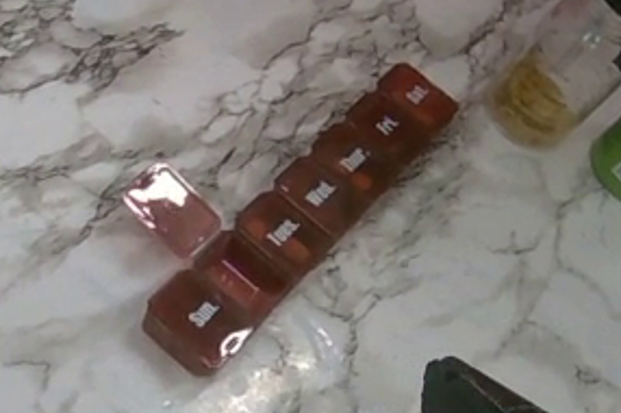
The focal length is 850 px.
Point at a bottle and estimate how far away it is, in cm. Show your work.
Location: (565, 77)
Edge pixels: (543, 27), (617, 84)
Size in pixels = √((617 − 543)² + (84 − 27)²) = 93 px
True size ≈ 4.5 cm
Depth = focal length × true size / size in pixels = 850 × 4.5 / 93 = 41.1 cm
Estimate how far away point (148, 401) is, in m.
0.35
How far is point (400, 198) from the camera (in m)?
0.42
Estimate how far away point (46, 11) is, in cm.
42.3
